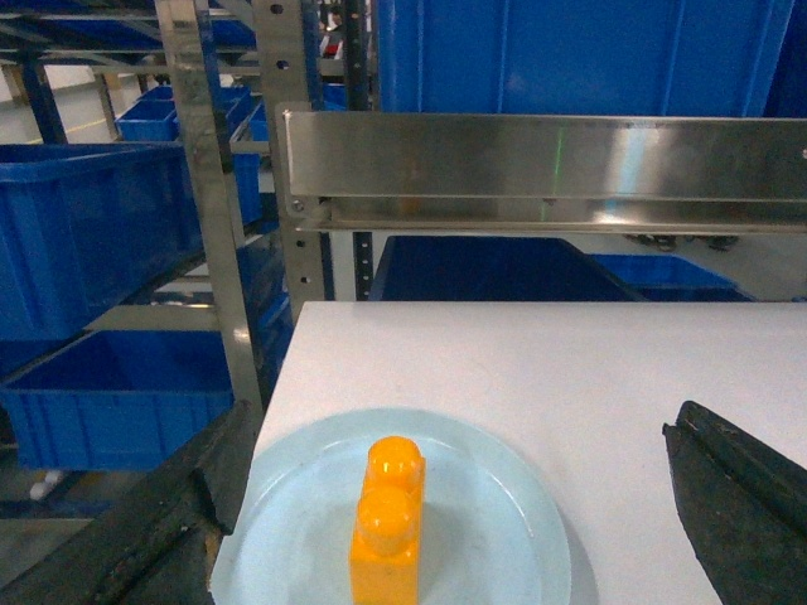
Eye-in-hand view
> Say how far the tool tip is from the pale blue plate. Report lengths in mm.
The gap is 208 mm.
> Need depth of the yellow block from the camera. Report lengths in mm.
218 mm or so.
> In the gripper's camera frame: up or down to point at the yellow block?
Go down to aim at the yellow block.
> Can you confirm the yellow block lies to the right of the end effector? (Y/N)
N.
